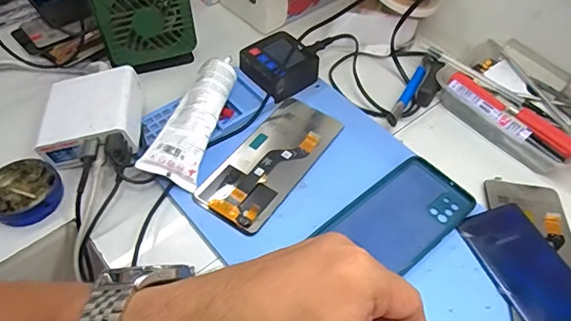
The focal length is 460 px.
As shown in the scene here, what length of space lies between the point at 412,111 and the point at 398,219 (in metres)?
0.151

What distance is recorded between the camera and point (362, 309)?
0.201 m

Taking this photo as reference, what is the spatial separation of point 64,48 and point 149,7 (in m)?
0.128

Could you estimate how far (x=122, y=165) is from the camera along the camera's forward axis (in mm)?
410

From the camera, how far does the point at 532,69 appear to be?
0.523 meters

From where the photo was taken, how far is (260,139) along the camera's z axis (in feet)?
1.520

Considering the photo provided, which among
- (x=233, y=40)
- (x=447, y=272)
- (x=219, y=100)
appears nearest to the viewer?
(x=447, y=272)

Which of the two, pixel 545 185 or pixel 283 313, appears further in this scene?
pixel 545 185

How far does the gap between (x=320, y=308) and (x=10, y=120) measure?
1.386 ft

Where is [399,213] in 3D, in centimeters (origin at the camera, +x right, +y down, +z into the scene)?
(10.5, 4.8, 42.3)

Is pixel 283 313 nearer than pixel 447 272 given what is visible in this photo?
Yes

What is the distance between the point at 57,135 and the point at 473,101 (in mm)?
411

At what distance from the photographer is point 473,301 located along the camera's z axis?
1.248 feet

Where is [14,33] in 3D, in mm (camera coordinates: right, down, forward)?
(-332, -155, 565)

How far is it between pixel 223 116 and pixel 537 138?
31.6cm

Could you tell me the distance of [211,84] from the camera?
1.492 feet

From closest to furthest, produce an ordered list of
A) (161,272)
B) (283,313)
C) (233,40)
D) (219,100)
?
(283,313), (161,272), (219,100), (233,40)

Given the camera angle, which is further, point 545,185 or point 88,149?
point 545,185

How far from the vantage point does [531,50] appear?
0.518m

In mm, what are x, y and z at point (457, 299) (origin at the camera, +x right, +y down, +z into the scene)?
(142, 115, 380)

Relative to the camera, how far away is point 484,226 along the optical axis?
419 millimetres

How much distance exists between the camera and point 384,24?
0.554 m
